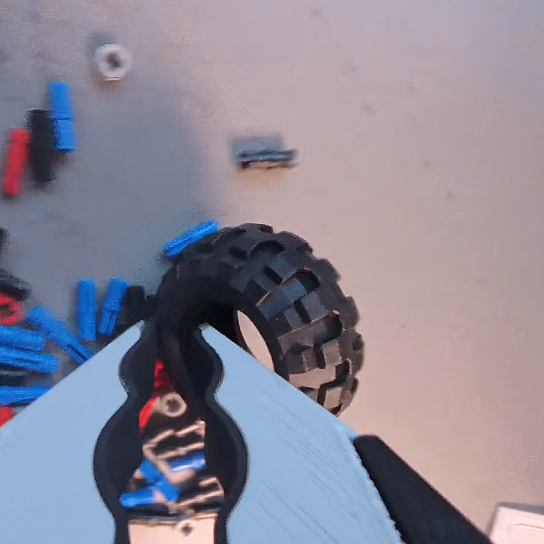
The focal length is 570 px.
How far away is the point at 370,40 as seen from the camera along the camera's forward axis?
0.599 feet

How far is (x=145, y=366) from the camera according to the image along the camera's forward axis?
0.380 feet

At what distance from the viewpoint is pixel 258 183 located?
17.1cm

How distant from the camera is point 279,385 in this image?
108 mm

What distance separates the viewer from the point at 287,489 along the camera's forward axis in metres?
0.082

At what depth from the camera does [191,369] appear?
137mm

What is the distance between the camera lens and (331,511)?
7.9 centimetres
